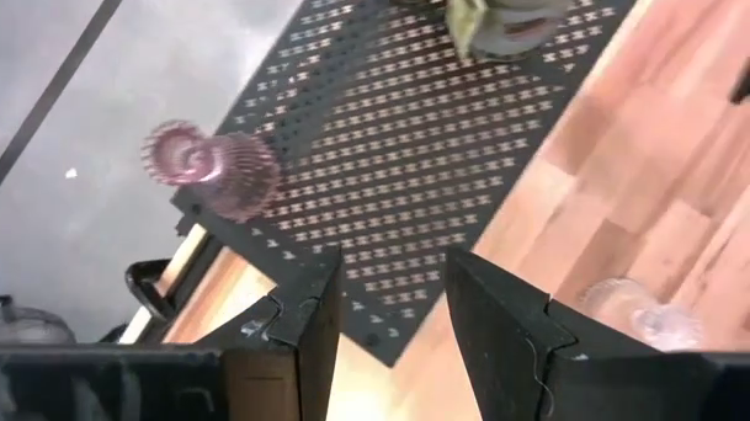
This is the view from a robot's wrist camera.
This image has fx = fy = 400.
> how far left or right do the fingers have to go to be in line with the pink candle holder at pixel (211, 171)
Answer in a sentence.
The sideways correction needed to align the end effector with the pink candle holder at pixel (211, 171) is 10.2 centimeters left.
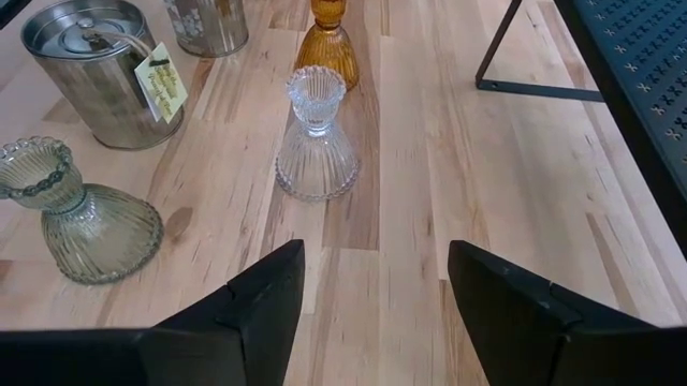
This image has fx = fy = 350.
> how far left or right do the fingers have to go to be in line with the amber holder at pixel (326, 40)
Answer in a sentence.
The sideways correction needed to align the end effector with the amber holder at pixel (326, 40) is 3.2 centimeters left.
